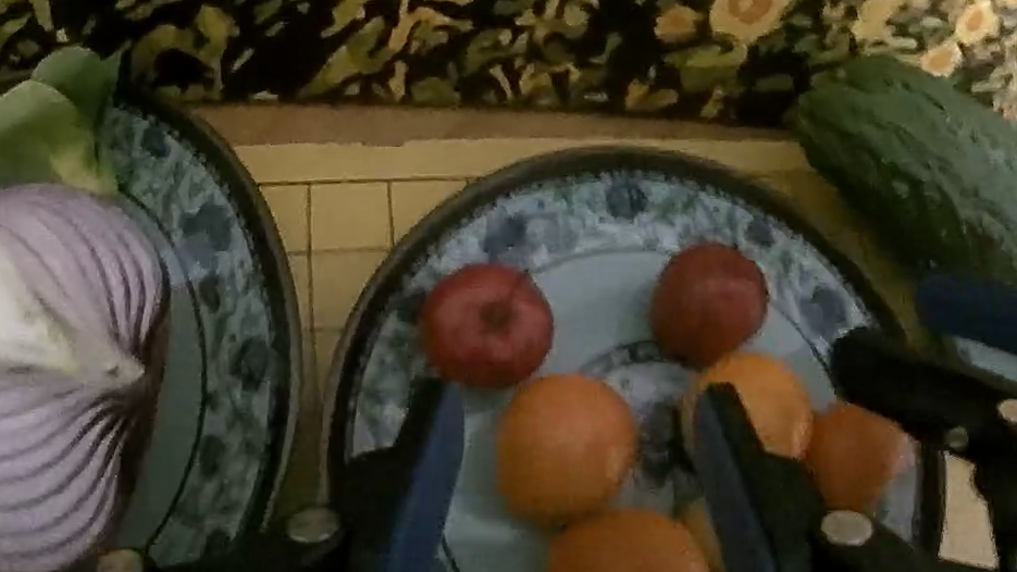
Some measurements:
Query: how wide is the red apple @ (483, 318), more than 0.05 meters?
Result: Nope
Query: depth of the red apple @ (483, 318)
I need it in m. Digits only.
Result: 0.143
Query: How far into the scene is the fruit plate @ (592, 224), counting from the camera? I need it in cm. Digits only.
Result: 19.2
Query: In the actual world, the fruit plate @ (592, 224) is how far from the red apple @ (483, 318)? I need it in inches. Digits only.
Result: 2.3
